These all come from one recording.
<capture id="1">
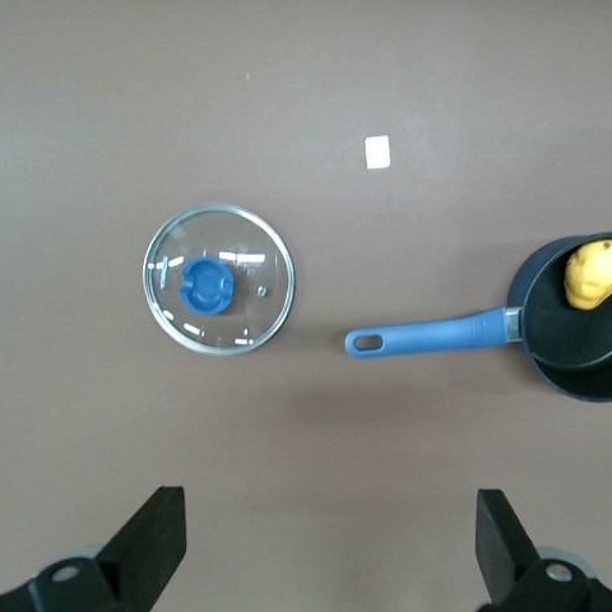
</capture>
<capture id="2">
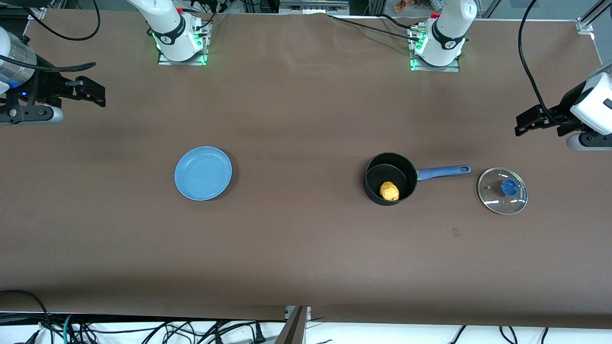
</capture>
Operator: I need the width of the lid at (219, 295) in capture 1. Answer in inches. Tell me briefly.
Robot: Looks like 6.8 in.
